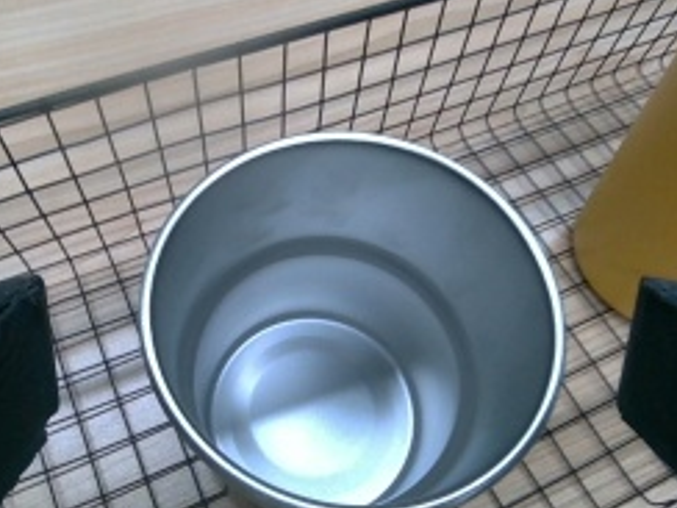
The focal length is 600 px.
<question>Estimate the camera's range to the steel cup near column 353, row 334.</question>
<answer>19 cm</answer>
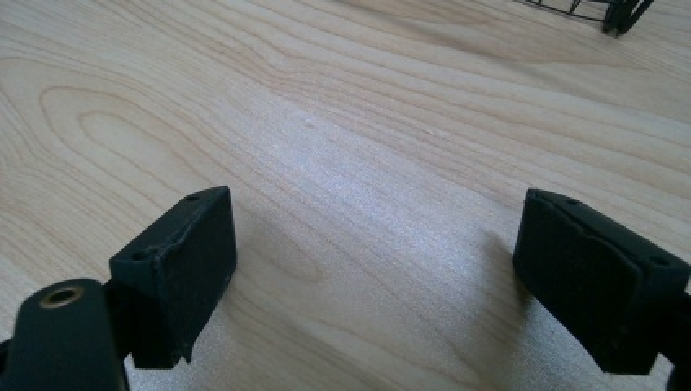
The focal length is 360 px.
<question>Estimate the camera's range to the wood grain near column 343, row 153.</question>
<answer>12 cm</answer>
